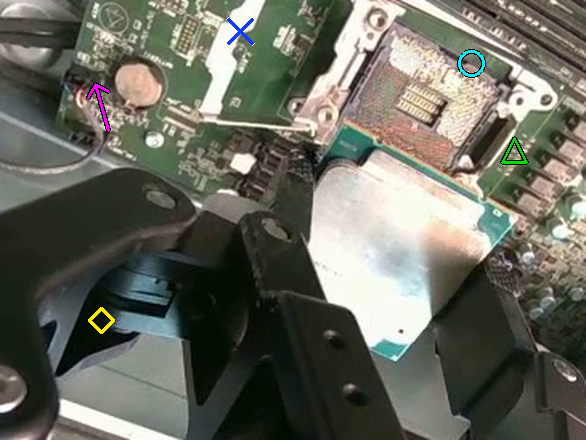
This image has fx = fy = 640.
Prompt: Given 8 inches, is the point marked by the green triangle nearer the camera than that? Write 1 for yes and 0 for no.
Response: 0

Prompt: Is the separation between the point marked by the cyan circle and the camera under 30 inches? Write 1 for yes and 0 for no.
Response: 1

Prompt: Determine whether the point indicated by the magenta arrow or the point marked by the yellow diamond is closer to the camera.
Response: point marked by the yellow diamond

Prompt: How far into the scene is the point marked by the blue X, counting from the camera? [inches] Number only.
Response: 10.9

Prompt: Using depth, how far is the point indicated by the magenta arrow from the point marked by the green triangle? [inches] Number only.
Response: 7.6

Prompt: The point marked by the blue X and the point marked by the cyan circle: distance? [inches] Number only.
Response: 3.9

